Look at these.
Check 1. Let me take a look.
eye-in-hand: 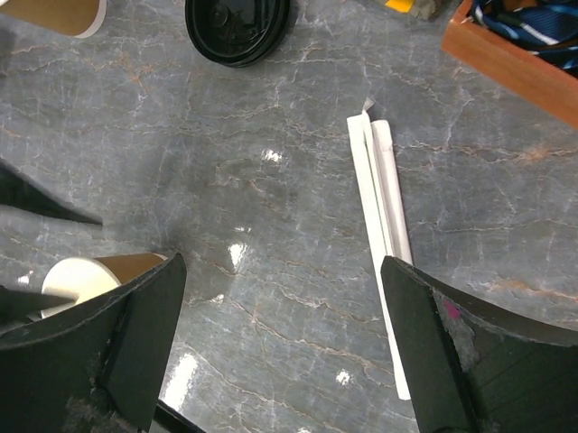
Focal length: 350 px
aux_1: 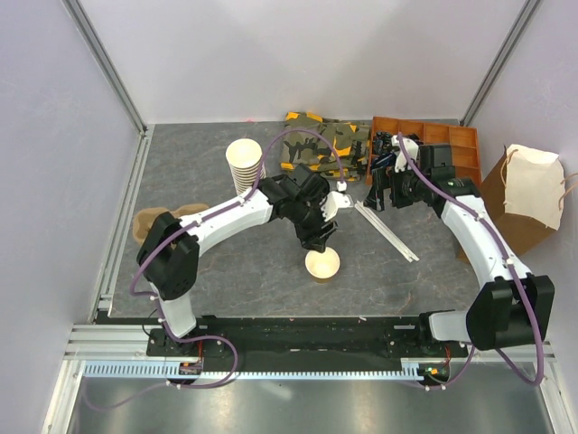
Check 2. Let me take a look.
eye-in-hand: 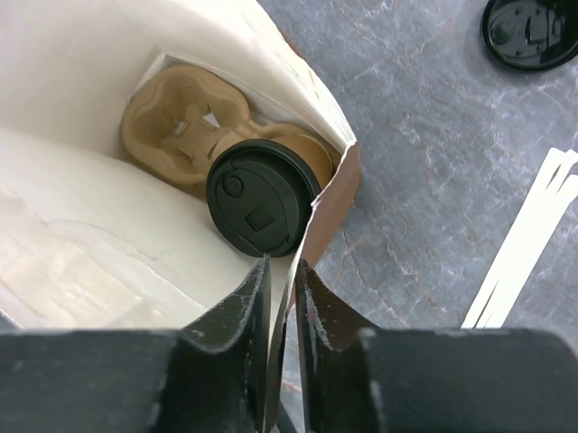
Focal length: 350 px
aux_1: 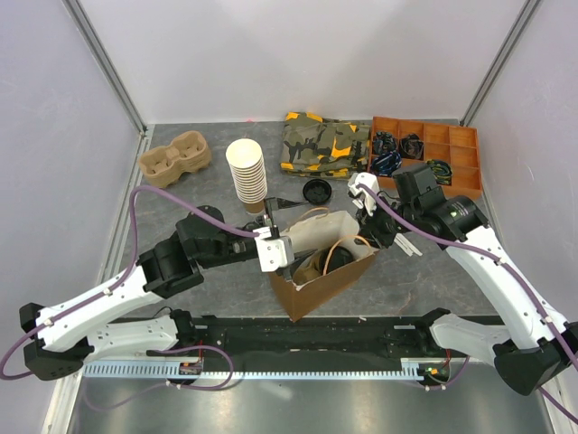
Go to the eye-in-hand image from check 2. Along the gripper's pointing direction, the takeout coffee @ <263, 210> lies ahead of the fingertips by 0.080 metres.
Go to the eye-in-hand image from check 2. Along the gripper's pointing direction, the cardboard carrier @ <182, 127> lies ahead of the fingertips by 0.207 metres.
